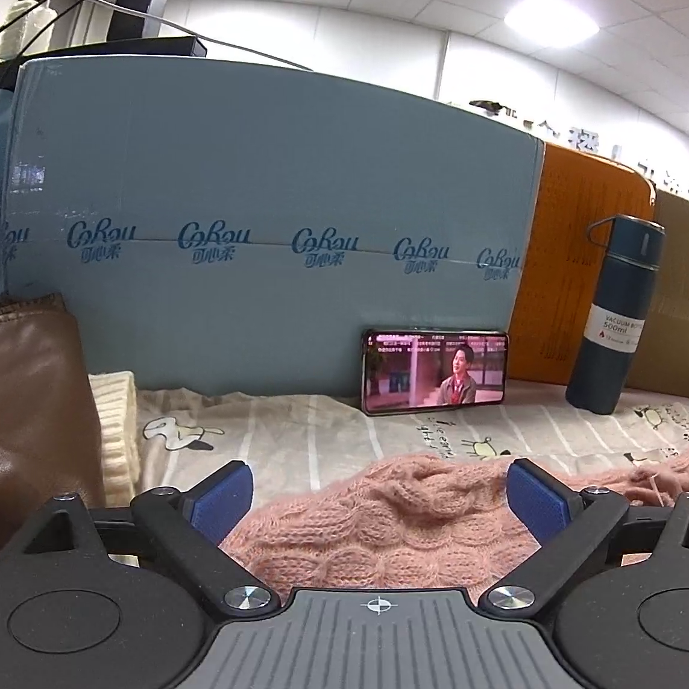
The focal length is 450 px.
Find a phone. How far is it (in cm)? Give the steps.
Location: (433, 376)
Edge pixels: (433, 408), (435, 331)
Apparent span = √((435 - 433)² + (408 - 331)²) = 77 px
True span ≈ 7.0 cm
Depth = focal length × true span / apparent span = 450 × 7.0 / 77 = 40.9 cm
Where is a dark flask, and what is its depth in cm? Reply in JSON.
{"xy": [618, 316], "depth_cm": 43.2}
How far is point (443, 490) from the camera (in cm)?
20.6
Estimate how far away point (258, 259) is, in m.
0.323
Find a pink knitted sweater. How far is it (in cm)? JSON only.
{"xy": [404, 520], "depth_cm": 19.4}
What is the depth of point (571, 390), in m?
0.488
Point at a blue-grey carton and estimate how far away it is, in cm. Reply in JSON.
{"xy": [272, 231], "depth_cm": 32.0}
